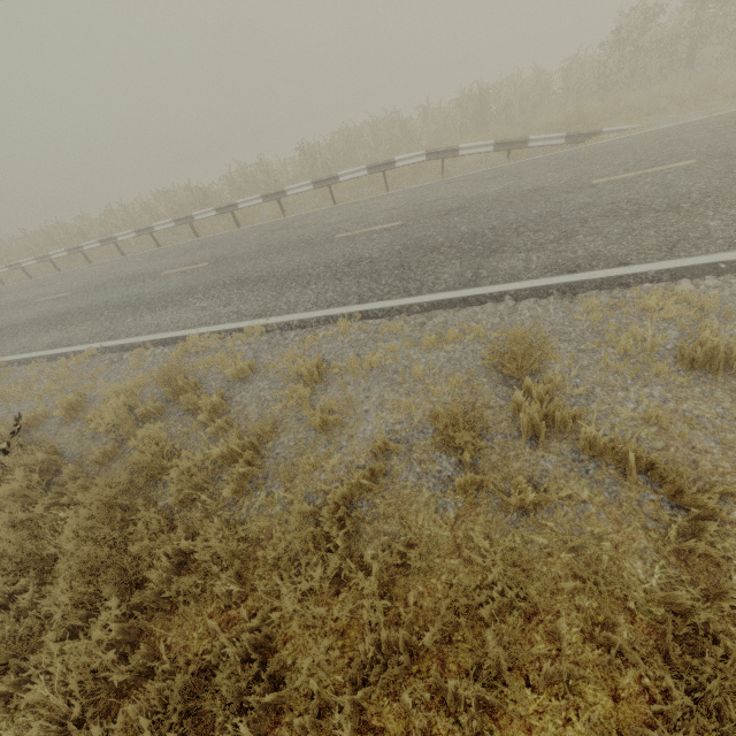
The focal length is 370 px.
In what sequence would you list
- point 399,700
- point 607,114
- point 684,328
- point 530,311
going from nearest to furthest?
1. point 399,700
2. point 684,328
3. point 530,311
4. point 607,114

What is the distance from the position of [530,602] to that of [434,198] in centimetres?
949

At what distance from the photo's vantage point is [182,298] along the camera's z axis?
9.20m

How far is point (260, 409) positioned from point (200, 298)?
4.91 metres

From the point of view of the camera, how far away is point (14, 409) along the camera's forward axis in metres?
7.46

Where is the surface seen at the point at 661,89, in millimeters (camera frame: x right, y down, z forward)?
(9637, -9147, 12070)

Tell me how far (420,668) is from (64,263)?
937 inches

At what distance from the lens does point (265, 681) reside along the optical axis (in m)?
2.74

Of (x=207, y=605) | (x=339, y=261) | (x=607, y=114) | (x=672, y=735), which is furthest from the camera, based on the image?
(x=607, y=114)

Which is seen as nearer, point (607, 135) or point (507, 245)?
point (507, 245)

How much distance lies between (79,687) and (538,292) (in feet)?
21.9

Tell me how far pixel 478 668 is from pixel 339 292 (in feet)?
19.4

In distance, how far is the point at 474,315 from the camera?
5609 mm

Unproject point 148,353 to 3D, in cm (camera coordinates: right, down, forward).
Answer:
(-461, -30, 774)

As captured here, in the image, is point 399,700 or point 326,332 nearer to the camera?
point 399,700

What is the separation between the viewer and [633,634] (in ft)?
8.35

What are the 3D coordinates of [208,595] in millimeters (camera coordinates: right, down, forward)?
(-1551, 2212, 3584)

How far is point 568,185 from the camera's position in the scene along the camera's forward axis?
7906 mm

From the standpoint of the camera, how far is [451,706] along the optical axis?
8.03 feet

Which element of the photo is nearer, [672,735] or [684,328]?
[672,735]

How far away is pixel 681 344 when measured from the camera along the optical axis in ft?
12.4

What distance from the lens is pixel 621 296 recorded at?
5.04 metres

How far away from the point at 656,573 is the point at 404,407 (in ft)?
8.77
